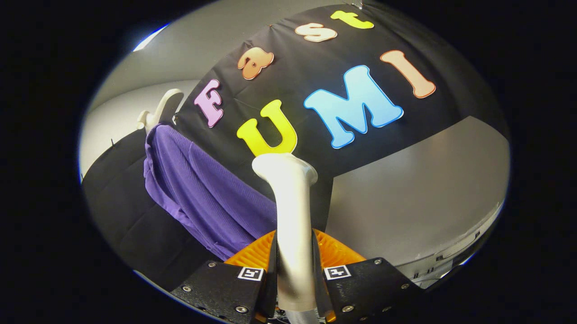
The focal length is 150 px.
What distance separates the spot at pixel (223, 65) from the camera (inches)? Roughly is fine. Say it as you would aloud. twenty-six inches
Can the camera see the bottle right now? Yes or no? no
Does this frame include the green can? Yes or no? no
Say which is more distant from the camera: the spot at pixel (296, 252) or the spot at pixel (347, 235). the spot at pixel (347, 235)
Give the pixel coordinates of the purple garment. (203, 193)
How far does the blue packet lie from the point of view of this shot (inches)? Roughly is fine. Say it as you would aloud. no blue packet in view
